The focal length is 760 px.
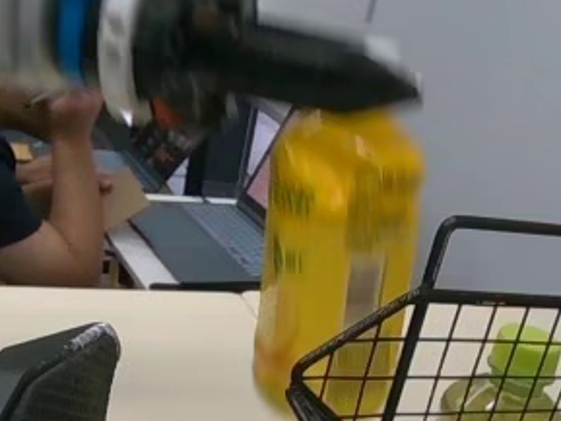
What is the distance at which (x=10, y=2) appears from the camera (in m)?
0.293

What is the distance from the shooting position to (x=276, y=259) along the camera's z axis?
289 mm

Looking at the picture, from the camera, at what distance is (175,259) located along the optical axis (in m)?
1.053

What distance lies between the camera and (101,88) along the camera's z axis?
0.963ft

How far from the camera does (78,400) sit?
8.5 cm

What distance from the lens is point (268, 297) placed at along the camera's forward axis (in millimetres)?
296

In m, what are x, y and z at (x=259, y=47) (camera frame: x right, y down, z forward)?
(-0.007, -0.056, 0.269)

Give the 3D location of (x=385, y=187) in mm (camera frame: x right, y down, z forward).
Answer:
(38, -8, 272)

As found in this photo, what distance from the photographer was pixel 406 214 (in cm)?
28.0

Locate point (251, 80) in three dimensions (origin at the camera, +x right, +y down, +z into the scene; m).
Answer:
(-0.010, -0.045, 0.274)

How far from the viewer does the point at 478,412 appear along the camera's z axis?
0.320 m

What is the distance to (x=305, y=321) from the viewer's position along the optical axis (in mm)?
286
